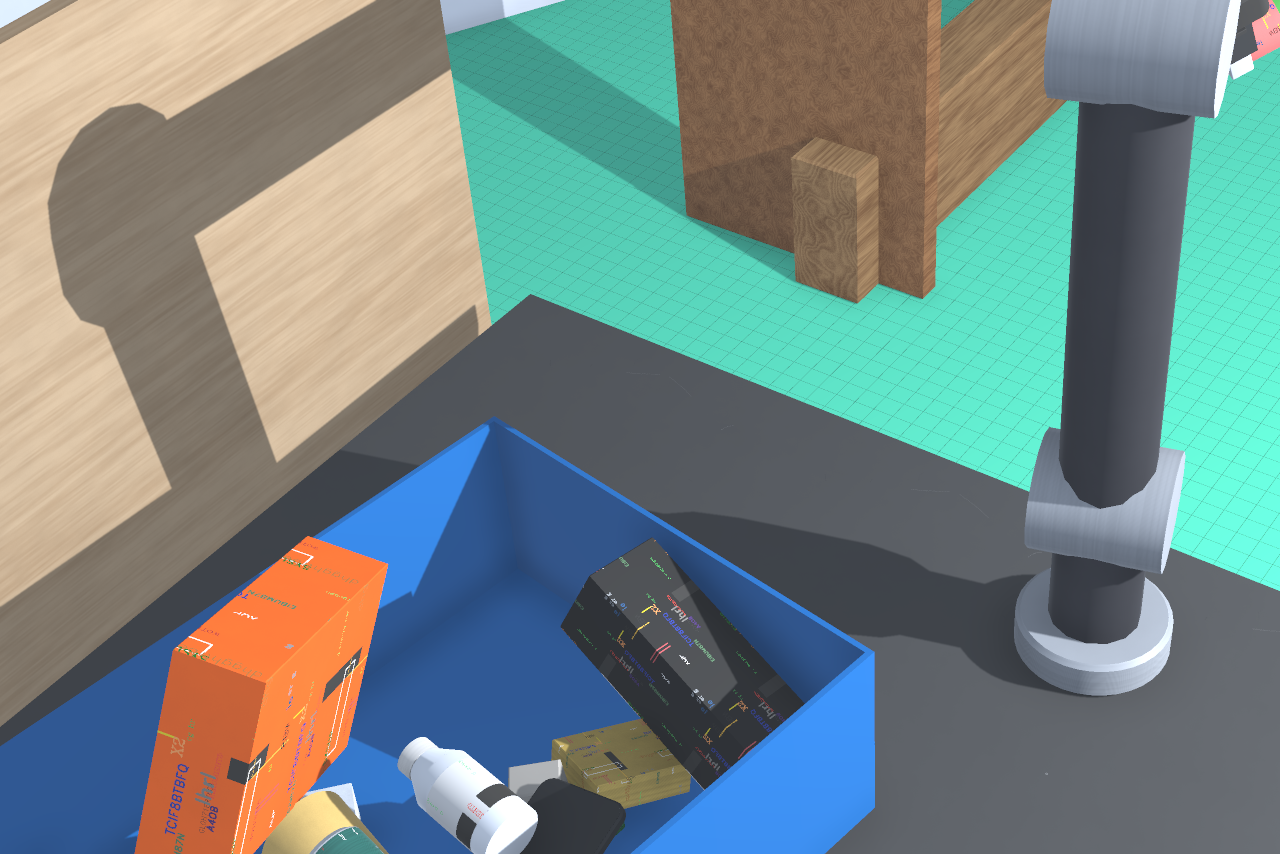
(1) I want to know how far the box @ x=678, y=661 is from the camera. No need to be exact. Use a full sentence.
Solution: Looking through the camera, the box @ x=678, y=661 is about 144 cm away.
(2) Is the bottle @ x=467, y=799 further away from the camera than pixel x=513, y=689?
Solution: No
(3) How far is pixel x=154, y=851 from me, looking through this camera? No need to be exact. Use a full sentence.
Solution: Relative to the camera, pixel x=154, y=851 sits at a depth of 131 cm.
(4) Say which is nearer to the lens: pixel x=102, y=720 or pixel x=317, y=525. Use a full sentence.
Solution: Depth-wise, of pixel x=102, y=720 and pixel x=317, y=525, the nearer is pixel x=102, y=720.
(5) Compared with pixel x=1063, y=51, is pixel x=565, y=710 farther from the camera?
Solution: Yes
